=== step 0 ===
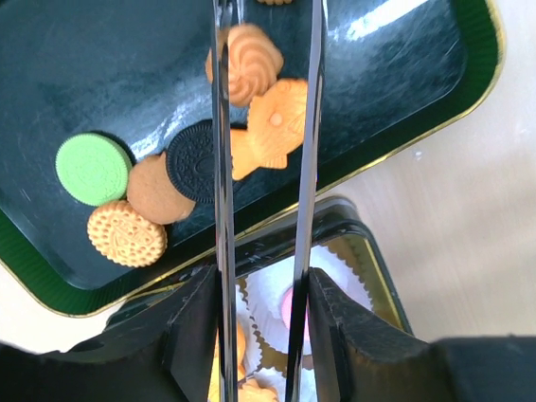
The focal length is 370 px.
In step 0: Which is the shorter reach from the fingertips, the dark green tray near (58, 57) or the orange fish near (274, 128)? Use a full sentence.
Of the dark green tray near (58, 57) and the orange fish near (274, 128), the one with less distance to the fingertips is the orange fish.
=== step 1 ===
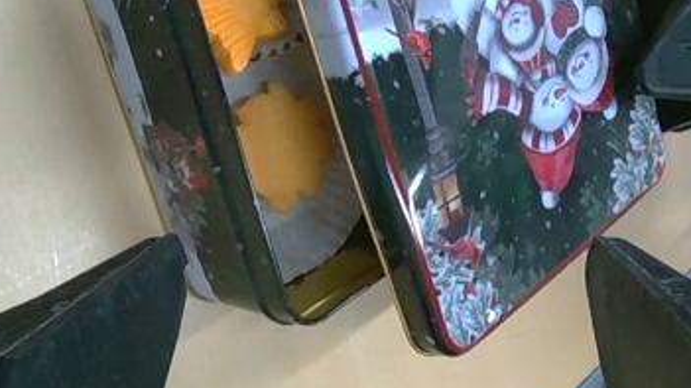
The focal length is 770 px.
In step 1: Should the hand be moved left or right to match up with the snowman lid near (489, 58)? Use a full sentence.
Compared with the jaws, the snowman lid near (489, 58) is off to the right.
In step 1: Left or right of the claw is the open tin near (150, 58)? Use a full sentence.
To bring the tool in line with the open tin near (150, 58), nudge it left.
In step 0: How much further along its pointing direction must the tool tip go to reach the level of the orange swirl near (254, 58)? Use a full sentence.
The remaining forward travel before the fingers are even with the orange swirl near (254, 58) is 109 millimeters.
